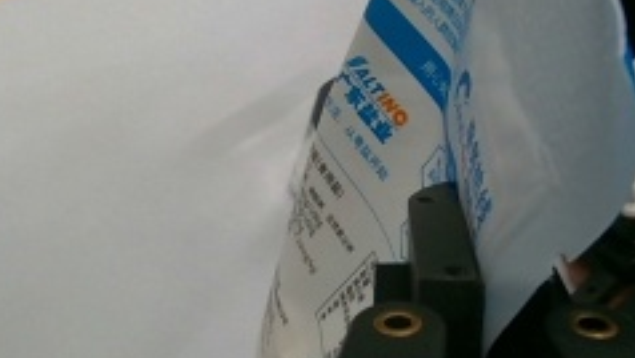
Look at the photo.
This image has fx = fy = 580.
Prompt: What distance is pixel (244,60) from the camera at?
Response: Looking through the camera, pixel (244,60) is about 40.4 cm away.

Prompt: Estimate the camera's range to pixel (185,241).
Response: Relative to the camera, pixel (185,241) sits at a depth of 32.0 cm.

Prompt: Say the depth of pixel (526,217).
Response: The distance from the camera to pixel (526,217) comes out to 7.7 cm.

